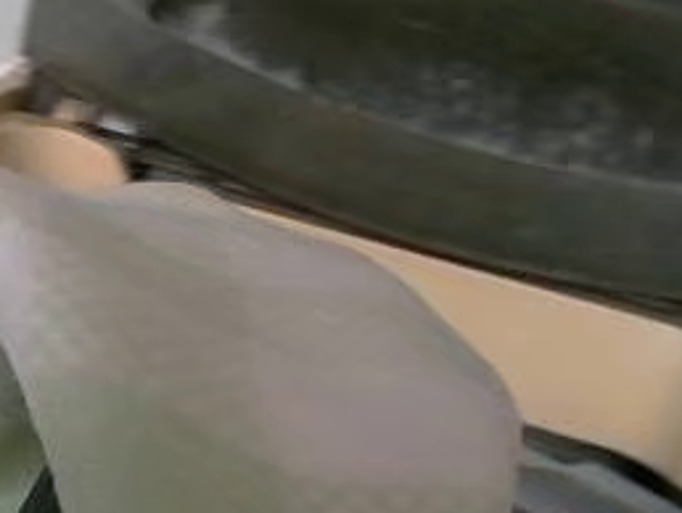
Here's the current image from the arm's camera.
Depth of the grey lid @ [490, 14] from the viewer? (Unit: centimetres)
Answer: 49.9 cm
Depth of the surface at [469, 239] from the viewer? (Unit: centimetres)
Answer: 52.9 cm
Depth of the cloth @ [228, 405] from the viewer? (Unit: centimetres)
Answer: 6.5 cm
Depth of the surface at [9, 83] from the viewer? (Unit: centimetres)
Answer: 49.6 cm
